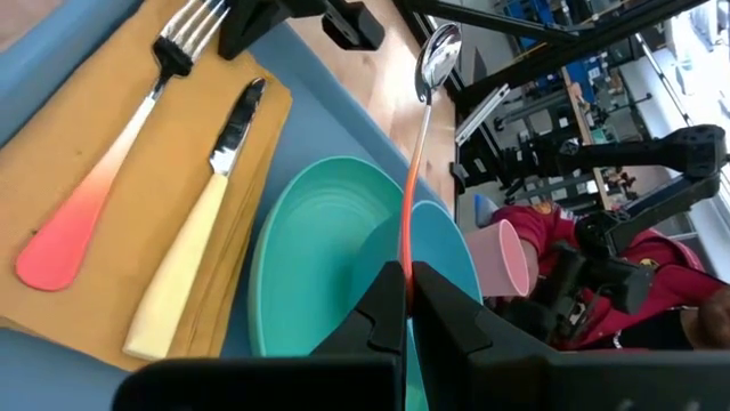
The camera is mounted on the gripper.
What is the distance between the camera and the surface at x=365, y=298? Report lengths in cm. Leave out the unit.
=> 8.1
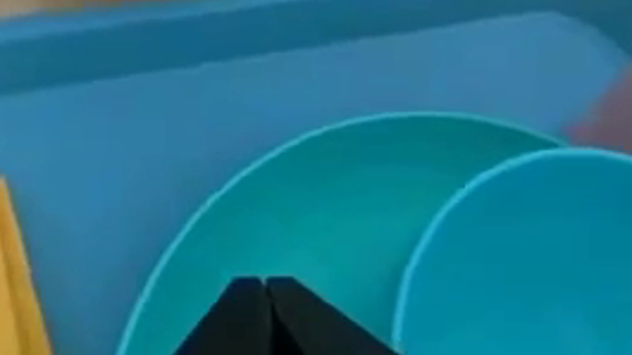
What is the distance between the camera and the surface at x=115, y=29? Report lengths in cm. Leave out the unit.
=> 28.6
